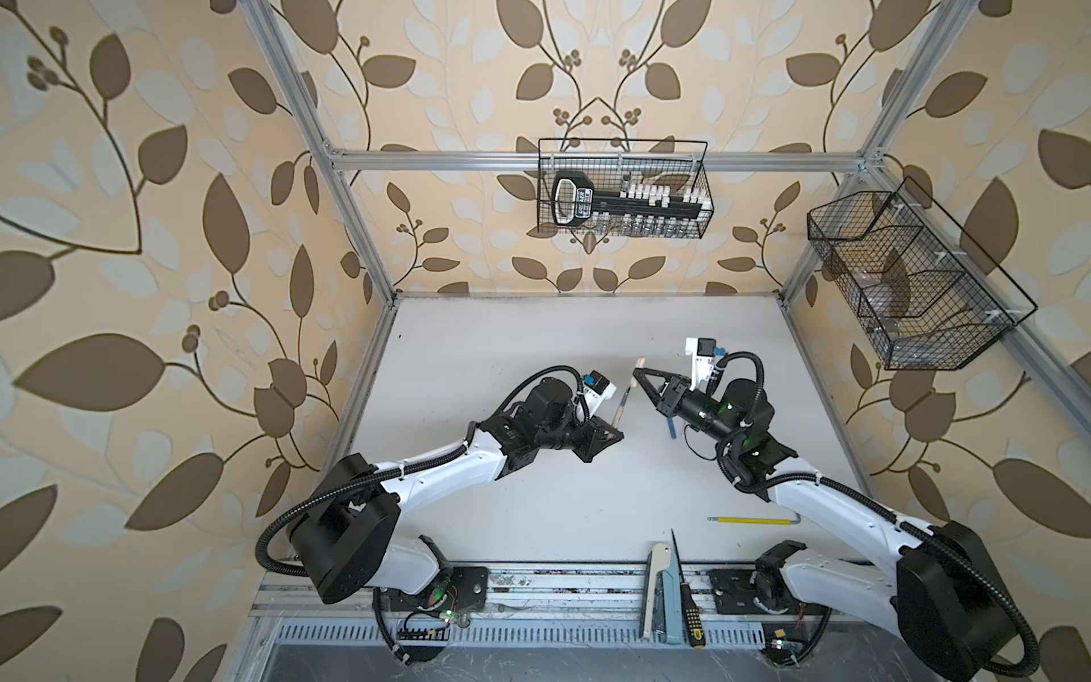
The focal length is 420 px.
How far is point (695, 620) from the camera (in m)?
0.70
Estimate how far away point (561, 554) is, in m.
0.79
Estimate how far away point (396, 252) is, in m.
1.15
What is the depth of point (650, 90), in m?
0.83
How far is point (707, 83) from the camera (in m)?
0.82
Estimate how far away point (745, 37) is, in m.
0.77
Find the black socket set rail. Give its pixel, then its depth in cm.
(640, 208), 83.5 cm
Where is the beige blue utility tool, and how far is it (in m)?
(659, 569), 0.751 m
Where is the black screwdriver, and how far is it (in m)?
(694, 629), 0.690 m
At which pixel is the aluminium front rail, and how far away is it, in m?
(423, 609), 0.669 m
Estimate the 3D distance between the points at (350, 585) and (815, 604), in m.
0.61
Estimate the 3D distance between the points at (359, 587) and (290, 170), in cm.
79.9
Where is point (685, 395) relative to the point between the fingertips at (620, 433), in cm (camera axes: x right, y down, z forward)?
9.5, -8.4, -9.3
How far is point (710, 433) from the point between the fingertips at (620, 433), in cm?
17.6
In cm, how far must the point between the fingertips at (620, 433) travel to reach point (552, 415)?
19.6
